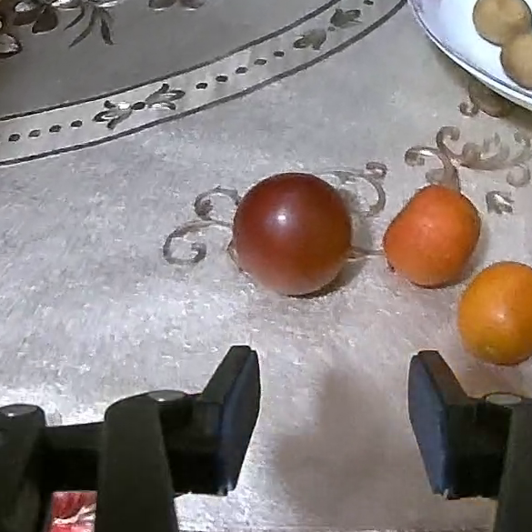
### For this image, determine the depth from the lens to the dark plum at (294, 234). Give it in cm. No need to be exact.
Roughly 22 centimetres from the viewpoint.

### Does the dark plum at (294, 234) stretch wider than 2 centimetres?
yep

